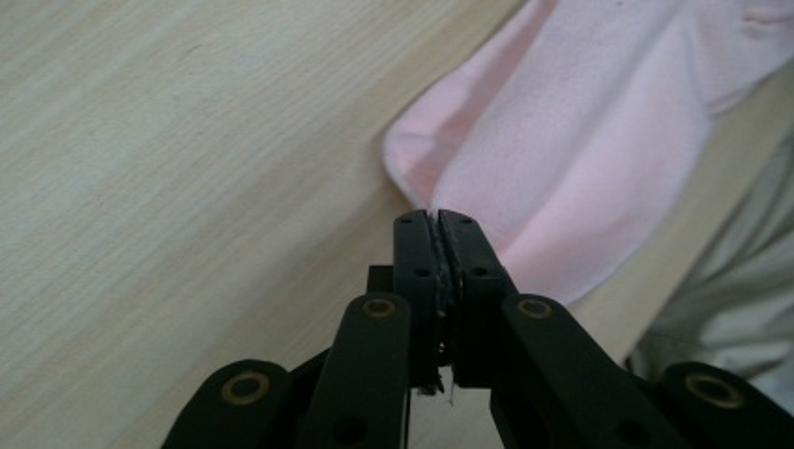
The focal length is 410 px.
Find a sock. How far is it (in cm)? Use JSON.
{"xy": [583, 141], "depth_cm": 12.9}
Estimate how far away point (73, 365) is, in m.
0.112
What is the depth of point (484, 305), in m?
0.076
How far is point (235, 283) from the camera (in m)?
0.124
